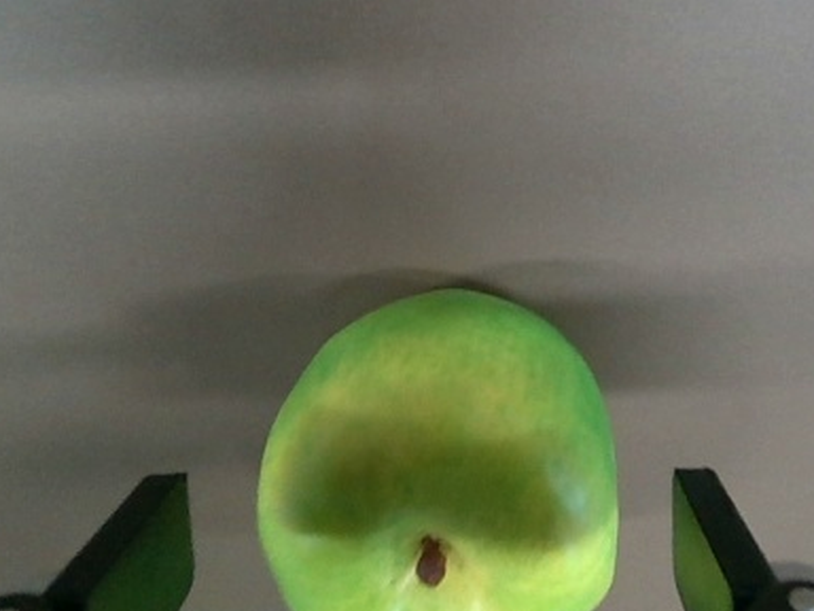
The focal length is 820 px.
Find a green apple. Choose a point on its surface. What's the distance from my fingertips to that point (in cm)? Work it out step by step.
Where the fingertips would meet: at (432, 486), depth ≈ 16.4 cm
Green apple: at (435, 501), depth ≈ 16.6 cm
Forward = object depth - fingertip depth = 16.6 - 16.4 = 0.2 cm
Right of the fingertips ≈ 0.1 cm
Down from the fingertips ≈ 0.4 cm
Distance = sqrt(forward^2 + right^2 + down^2) = sqrt(0.2^2 + 0.1^2 + 0.4^2) = 0.5 cm
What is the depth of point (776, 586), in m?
0.108
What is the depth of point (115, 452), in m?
0.230
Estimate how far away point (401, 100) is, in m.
0.192
